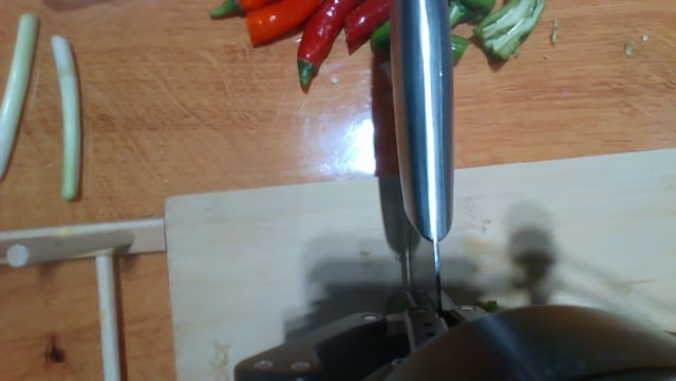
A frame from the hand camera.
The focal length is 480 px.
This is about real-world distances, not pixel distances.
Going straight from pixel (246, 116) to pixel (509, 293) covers 18.9 centimeters.
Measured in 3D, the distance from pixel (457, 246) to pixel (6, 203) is 27.6 centimeters.
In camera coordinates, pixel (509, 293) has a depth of 27.6 centimeters.
